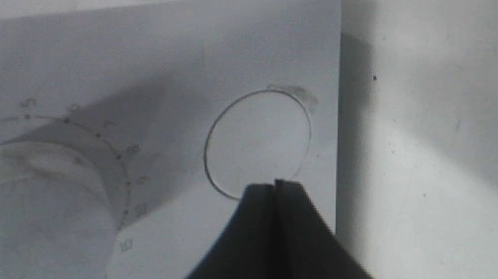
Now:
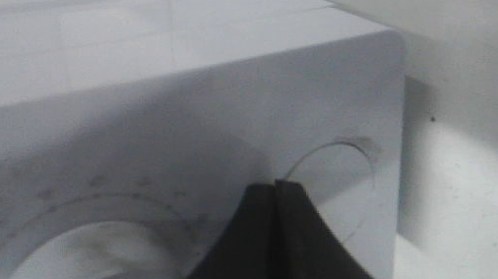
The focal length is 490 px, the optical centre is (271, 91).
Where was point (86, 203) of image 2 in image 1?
[17, 123]
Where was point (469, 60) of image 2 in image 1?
[402, 16]
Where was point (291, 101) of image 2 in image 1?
[221, 45]
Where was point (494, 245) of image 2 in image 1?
[425, 195]
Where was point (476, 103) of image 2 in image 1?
[408, 58]
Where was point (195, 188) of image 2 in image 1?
[125, 119]
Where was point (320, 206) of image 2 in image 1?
[255, 151]
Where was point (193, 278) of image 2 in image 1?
on the gripper
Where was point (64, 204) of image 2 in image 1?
out of view
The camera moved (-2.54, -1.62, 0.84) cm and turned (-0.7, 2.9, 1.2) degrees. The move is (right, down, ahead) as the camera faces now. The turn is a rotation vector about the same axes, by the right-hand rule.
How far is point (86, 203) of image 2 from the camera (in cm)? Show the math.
Match in image 1: (17, 123)
Lens distortion: small
With the camera's turn undone = (17, 123) rotated by (0.7, -2.9, -1.2) degrees = (-14, 124)
Disparity in x = -14 - 86 = -100 px
Pixels from centre = -14 - 271 = -285 px
Depth = (focal length * move right - pixels from centre * move ahead) / disparity = (490 * (-2.54) - (-285) * 0.84) / (-100) = (-1244.6 - (-239.4)) / (-100) = -1005.2 / (-100) = 10.1 cm
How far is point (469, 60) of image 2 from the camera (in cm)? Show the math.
Match in image 1: (402, 16)
Lens distortion: small
With the camera's turn undone = (402, 16) rotated by (0.7, -2.9, -1.2) degrees = (374, 8)
Disparity in x = 374 - 469 = -95 px
Pixels from centre = 374 - 271 = 103 px
Depth = (focal length * move right - pixels from centre * move ahead) / disparity = (490 * (-2.54) - 103 * 0.84) / (-95) = (-1244.6 - 86.52) / (-95) = -1331.12 / (-95) = 14.0 cm
